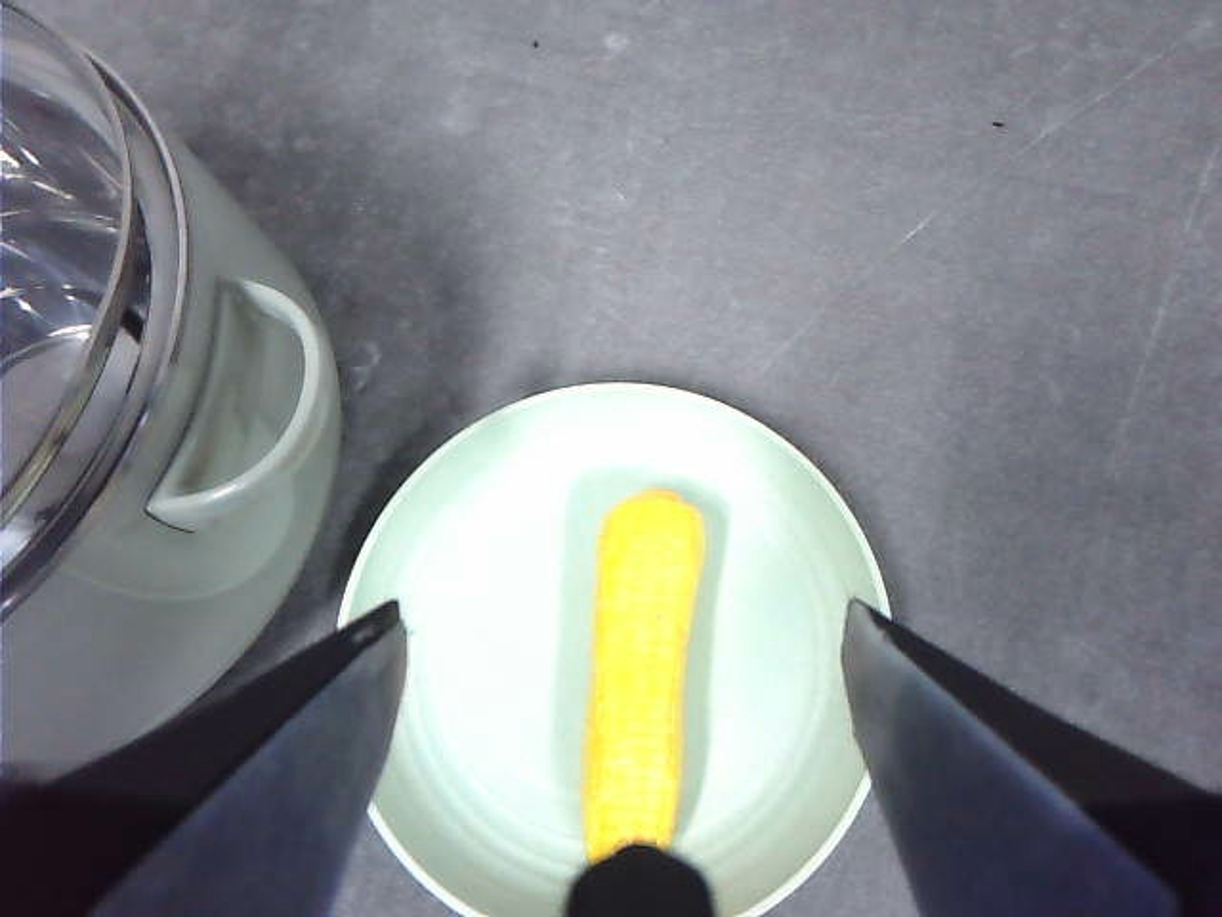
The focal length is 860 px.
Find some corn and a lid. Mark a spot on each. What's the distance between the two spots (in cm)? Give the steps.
Corn: at (652, 549), depth ≈ 30.2 cm
Lid: at (65, 191), depth ≈ 32.4 cm
Difference in the image plane ≈ 25.6 cm
Depth difference = 32.4 - 30.2 = 2.2 cm
Total distance = √(difference in the image plane² + depth difference²) = √(25.6² + 2.2²) = 25.7 cm
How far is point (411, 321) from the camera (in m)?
0.38
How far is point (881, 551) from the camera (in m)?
0.34
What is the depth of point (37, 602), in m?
0.21
